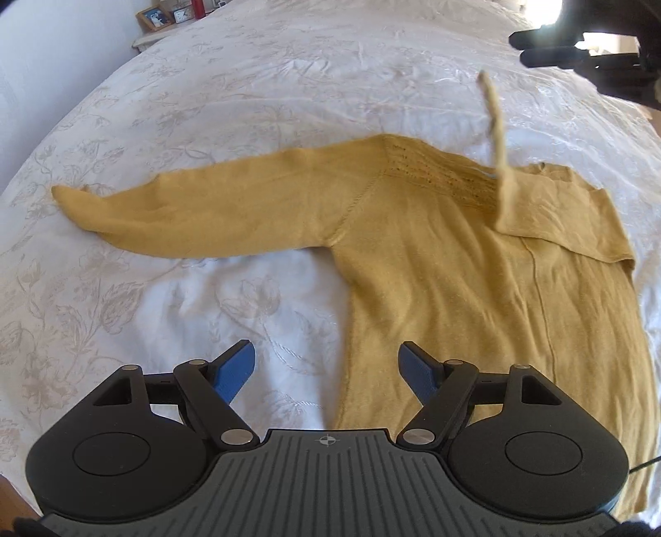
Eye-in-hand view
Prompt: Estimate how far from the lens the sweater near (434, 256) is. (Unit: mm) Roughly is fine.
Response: Around 270 mm

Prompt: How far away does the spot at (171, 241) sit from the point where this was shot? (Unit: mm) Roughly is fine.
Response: Around 284 mm

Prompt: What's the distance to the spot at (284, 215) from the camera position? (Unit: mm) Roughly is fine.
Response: Around 299 mm

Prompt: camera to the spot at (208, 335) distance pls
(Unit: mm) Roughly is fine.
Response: Around 240 mm

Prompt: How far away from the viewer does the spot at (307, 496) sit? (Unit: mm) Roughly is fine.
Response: Around 45 mm

